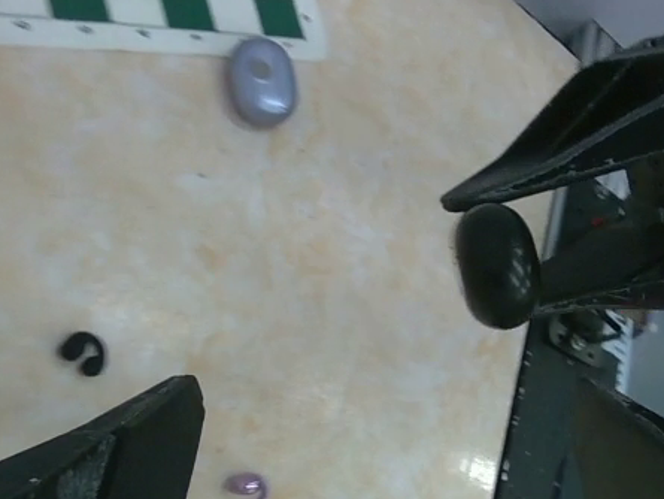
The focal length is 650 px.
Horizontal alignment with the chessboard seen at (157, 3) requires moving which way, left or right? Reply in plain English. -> Left, I think.
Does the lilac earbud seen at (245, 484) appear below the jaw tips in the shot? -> Yes.
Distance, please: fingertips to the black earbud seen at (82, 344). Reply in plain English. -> That's about 27.5 cm.
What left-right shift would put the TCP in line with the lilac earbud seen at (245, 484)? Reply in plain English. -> Something like 8.3 cm to the left.
